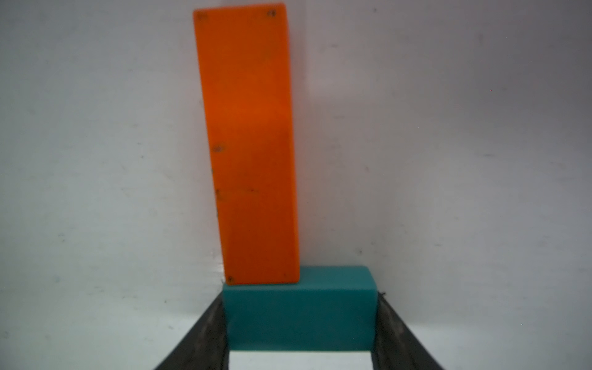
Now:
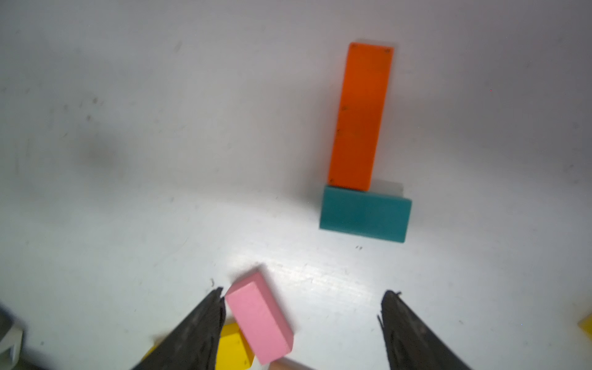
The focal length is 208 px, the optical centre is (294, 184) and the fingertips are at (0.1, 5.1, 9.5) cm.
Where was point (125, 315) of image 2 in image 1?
out of view
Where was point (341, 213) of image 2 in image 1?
[260, 329]
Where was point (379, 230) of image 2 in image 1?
[327, 341]
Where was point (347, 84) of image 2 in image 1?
[210, 102]
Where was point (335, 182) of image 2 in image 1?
[238, 280]
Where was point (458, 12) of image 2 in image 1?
out of view
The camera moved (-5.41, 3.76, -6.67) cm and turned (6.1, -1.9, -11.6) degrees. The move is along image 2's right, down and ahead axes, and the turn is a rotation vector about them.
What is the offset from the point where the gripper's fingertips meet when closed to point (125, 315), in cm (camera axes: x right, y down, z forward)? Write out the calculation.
Same point in image 1: out of view, so can't triangulate
Depth by eye ~ 17.6 cm
Right of the camera ~ -14.4 cm
Down from the camera ~ 10.4 cm
From the fingertips = (right, down, depth) - fingertips = (-14.4, 10.4, 17.6) - (0.1, 5.1, 9.5) = (-14.5, 5.3, 8.1) cm
Between the fingers? no
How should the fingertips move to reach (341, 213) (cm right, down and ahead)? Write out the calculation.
Same point in image 1: (260, 329)
Lens distortion: small
Without the rotation = (260, 329) rotated by (-6.1, 1.9, 11.6) degrees = (232, 353)
Parallax in y = 353 - 213 = 140 px
Pixels from centre = 353 - 184 = 169 px
Depth = (focal length * move down - pixels from centre * move ahead) / parallax = (208 * 3.76 - 169 * (-6.67)) / 140 = (782.08 - (-1127.23)) / 140 = 1909.31 / 140 = 13.6 cm
Right of the camera = (x - centre x) * depth / focal length = (341 - 294) * 13.6 / 208 = 3.1 cm
Down from the camera = (y - centre y) * depth / focal length = (213 - 184) * 13.6 / 208 = 1.9 cm
From the fingertips = (right, down, depth) - fingertips = (3.1, 1.9, 13.6) - (0.1, 5.1, 9.5) = (3.0, -3.2, 4.1) cm
Between the fingers? no
